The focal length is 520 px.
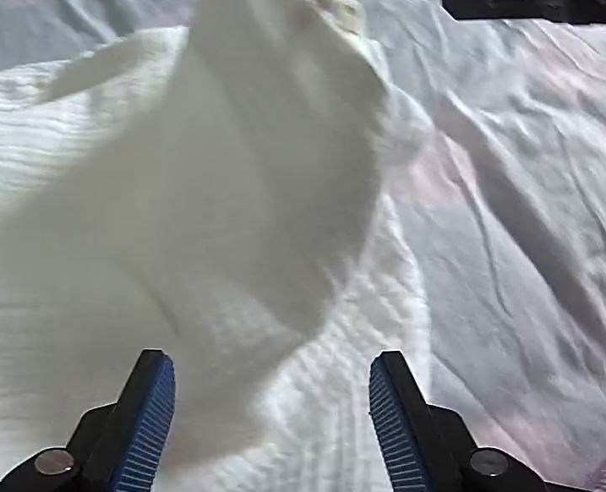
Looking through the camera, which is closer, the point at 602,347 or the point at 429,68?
the point at 602,347

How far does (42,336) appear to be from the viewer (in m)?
0.166

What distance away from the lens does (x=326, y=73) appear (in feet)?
0.494

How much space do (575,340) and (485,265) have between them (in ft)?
0.213

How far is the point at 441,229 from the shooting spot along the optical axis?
0.878ft

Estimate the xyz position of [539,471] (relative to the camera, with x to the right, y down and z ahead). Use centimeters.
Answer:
(11.5, 10.8, 21.6)

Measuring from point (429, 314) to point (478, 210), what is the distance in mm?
68

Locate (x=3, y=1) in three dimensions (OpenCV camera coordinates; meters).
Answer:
(-0.251, -0.207, 0.352)

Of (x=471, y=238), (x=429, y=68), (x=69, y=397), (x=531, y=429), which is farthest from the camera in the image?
(x=429, y=68)

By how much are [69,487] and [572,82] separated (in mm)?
370

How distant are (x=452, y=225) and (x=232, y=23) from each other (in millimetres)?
161

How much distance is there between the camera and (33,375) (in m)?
0.161

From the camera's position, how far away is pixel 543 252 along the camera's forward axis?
10.40 inches

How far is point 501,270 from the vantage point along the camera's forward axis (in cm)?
25.9

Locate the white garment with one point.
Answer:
(100, 231)

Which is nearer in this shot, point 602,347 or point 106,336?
point 106,336

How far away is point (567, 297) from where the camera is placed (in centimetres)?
25.4

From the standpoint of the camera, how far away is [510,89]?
31.2 centimetres
